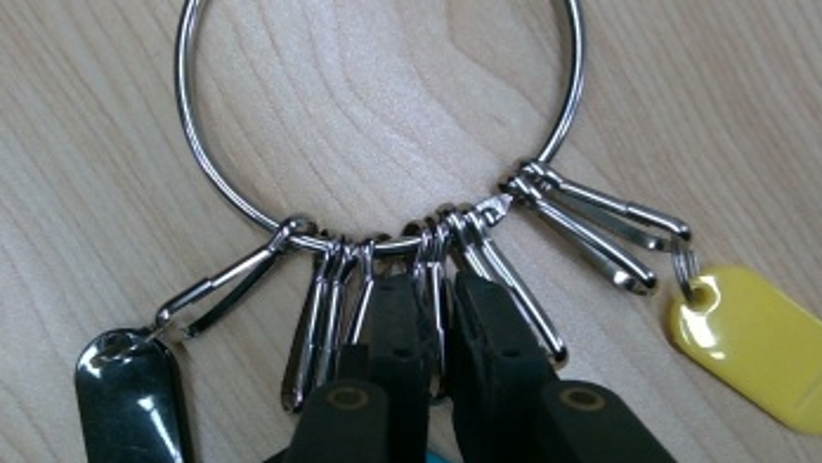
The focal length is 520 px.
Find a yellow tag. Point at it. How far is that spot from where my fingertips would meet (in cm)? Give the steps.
Where the fingertips would meet: at (429, 313), depth ~ 11.2 cm
Yellow tag: at (742, 329), depth ~ 10.9 cm
Ahead = object depth - fingertip depth = 10.9 - 11.2 = -0.3 cm
Right of the fingertips ~ 6.7 cm
Down from the fingertips ~ 0.3 cm
Distance = sqrt(ahead**2 + right**2 + down**2) = sqrt((-0.3)**2 + 6.7**2 + 0.3**2) = 6.7 cm
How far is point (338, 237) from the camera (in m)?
0.111
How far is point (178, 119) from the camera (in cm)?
11.1
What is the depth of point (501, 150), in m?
0.113
